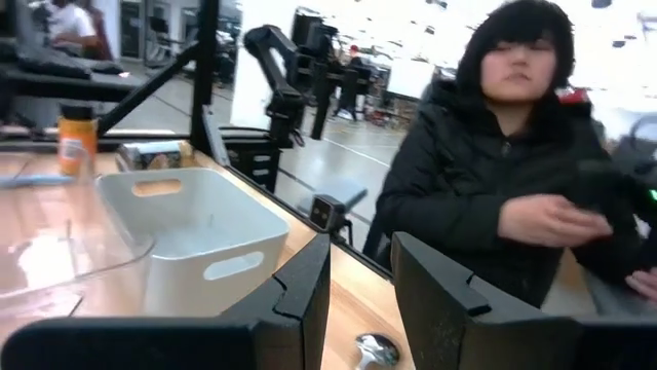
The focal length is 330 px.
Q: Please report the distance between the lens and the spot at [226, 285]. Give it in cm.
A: About 30.0 cm
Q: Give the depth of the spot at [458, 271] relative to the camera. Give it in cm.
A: About 7.6 cm
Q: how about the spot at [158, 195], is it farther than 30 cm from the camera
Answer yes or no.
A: Yes
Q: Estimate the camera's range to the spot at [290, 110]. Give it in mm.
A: About 879 mm
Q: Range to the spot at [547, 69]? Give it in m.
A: About 0.540 m
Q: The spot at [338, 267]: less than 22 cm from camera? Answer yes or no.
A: No
